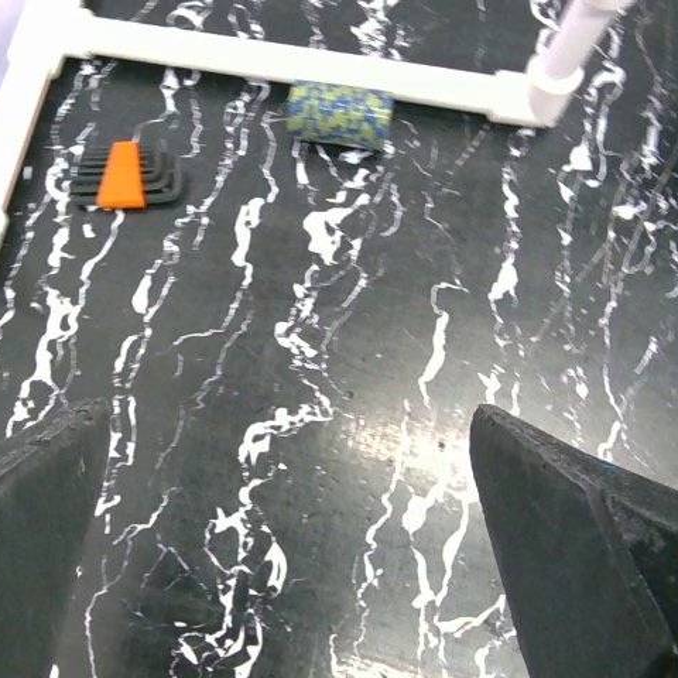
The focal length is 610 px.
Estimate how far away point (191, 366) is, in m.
0.398
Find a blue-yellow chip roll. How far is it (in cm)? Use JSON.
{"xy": [339, 113], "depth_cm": 40.3}
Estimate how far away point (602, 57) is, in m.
0.447
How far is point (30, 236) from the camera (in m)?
0.430
